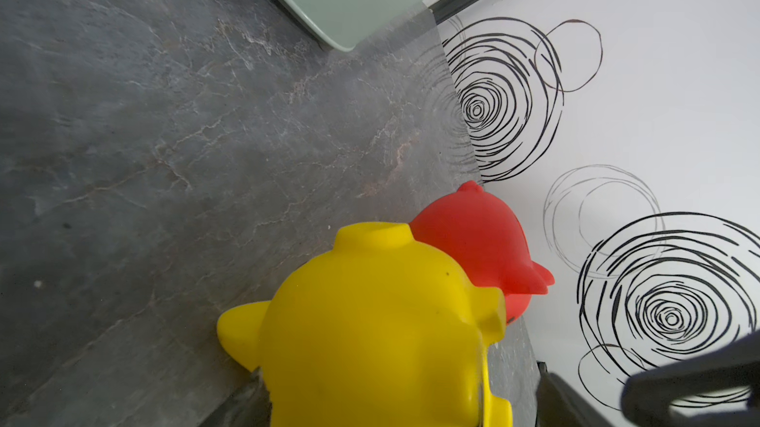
- How far does the hand have to reach forward to get level with the red piggy bank near [467, 224]? Answer in centimeters. Format: JSON
- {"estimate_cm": 16}
- If you want to line up with the red piggy bank near [467, 224], is it a left or a right move? Format: JSON
- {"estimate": "right"}
